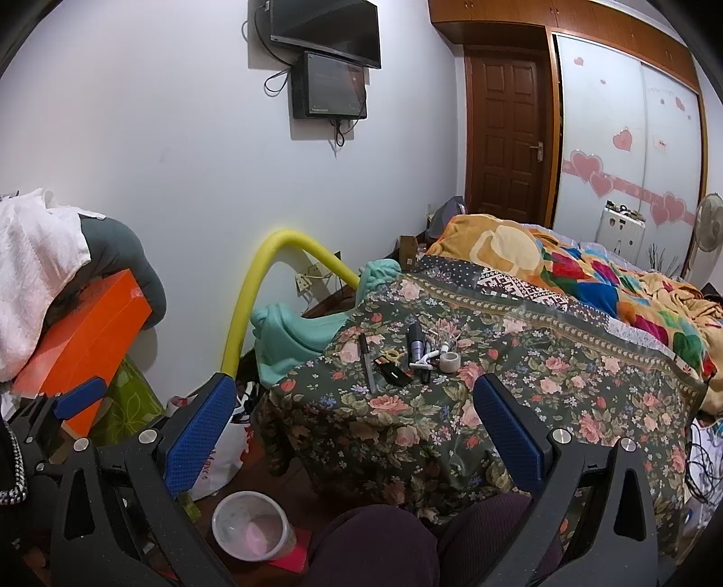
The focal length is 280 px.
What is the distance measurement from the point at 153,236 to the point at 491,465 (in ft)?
3.195

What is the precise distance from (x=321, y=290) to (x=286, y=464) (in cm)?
96.2

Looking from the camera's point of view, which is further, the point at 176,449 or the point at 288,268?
the point at 288,268

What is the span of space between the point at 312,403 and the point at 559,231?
2.293 meters

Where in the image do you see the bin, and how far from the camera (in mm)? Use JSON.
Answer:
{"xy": [251, 526], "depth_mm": 553}

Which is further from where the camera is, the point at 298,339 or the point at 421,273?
the point at 298,339

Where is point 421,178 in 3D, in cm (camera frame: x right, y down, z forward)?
(53.6, -93.2, 198.3)

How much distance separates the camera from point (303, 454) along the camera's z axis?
46.2cm

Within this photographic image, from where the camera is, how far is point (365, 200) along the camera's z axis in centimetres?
149.5

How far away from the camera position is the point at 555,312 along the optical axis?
1.765 feet

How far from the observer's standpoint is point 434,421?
1.194ft

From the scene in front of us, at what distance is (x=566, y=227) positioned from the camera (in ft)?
5.532

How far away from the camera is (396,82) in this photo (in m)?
1.355

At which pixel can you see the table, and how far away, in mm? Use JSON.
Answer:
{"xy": [520, 388], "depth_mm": 423}

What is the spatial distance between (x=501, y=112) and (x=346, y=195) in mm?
2149

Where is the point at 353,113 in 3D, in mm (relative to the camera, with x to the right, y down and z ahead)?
(4, -835, 1061)

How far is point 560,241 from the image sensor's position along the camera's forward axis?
40.74 inches

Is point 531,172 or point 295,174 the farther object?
point 531,172

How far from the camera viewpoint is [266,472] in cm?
74.2
